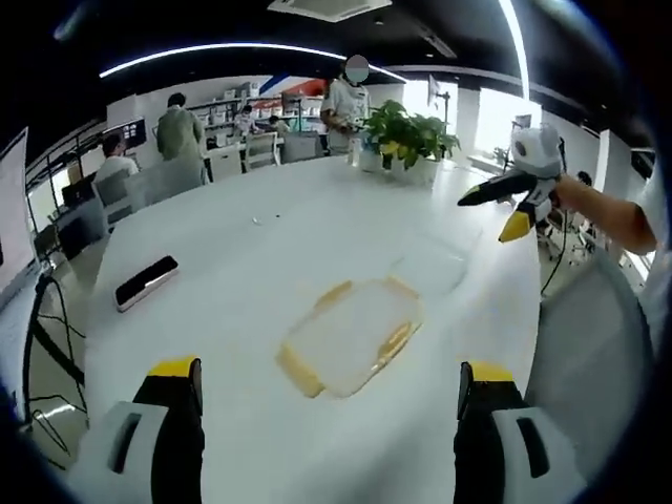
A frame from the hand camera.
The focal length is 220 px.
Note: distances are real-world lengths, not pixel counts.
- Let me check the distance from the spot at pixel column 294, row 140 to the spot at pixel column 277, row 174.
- 245.2 cm
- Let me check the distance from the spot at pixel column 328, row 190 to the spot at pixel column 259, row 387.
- 62.3 cm
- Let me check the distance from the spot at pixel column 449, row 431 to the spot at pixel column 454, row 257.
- 32.1 cm
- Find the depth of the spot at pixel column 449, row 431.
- 14.5 cm
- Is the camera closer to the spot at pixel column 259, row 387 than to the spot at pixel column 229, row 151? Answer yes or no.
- Yes
